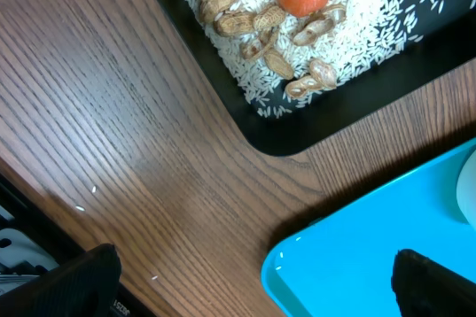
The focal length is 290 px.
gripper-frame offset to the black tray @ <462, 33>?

12.5cm to the right, 6.5cm up, 11.9cm forward.

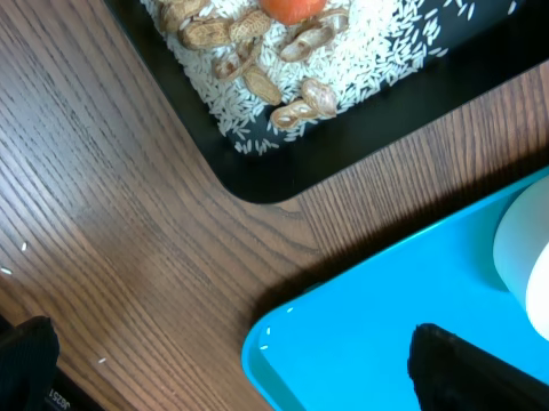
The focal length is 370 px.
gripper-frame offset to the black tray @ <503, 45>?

12.7cm to the right, 6.5cm up, 11.8cm forward.

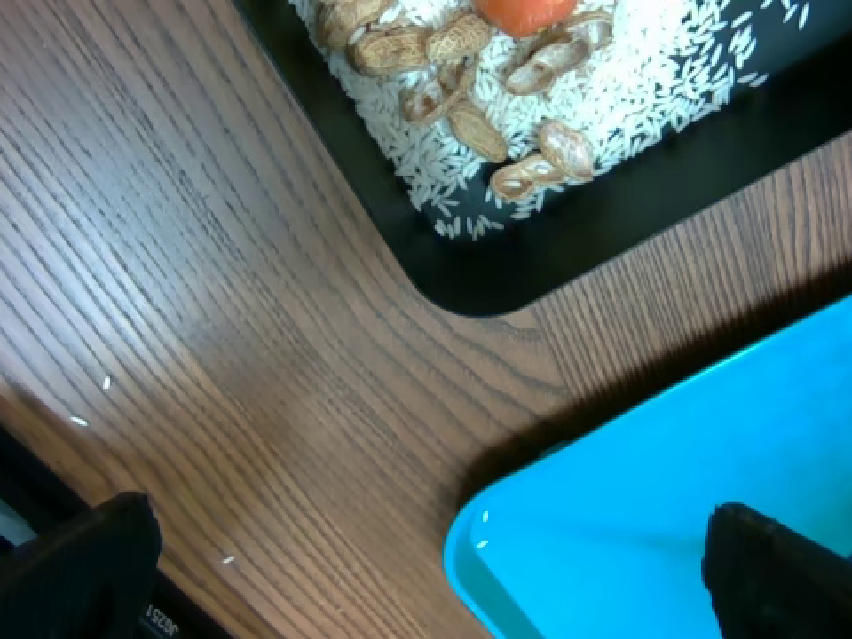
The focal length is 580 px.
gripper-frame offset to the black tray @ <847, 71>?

12.4cm to the right, 6.4cm up, 11.6cm forward.

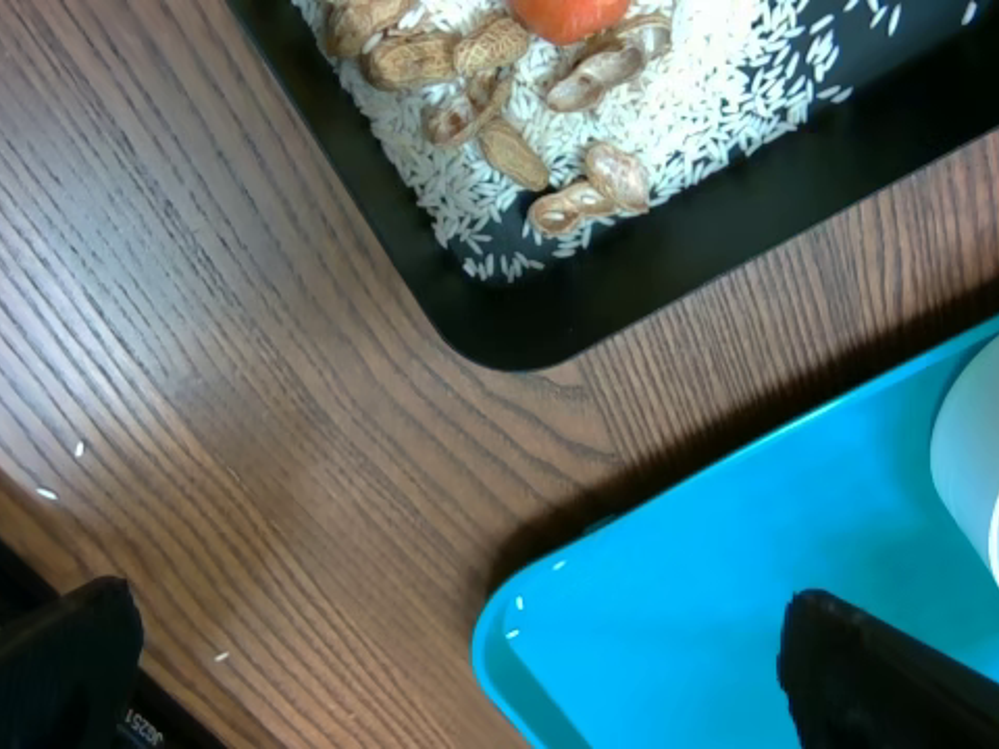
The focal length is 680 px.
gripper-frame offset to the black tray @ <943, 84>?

12.5cm to the right, 6.4cm up, 11.8cm forward.

